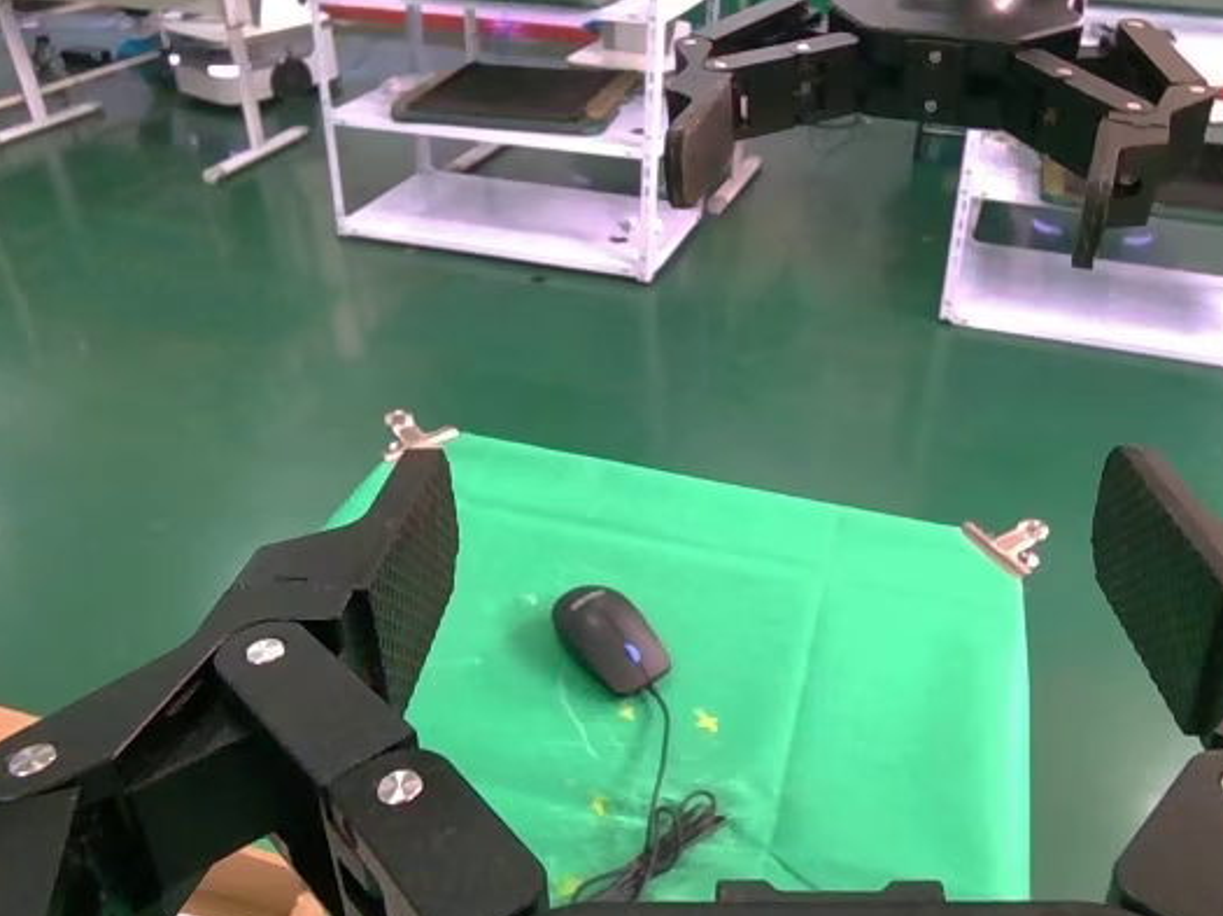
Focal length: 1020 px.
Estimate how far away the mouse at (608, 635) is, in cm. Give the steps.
Actual size ≈ 9.4 cm
Endpoints: (567, 594), (654, 681)
Size in pixels = √((654 − 567)² + (681 − 594)²) = 123 px
Depth = focal length × actual size / size in pixels = 1020 × 9.4 / 123 = 78.0 cm
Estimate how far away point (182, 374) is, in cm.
220.7
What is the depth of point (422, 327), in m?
2.406
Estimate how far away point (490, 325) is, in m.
2.431
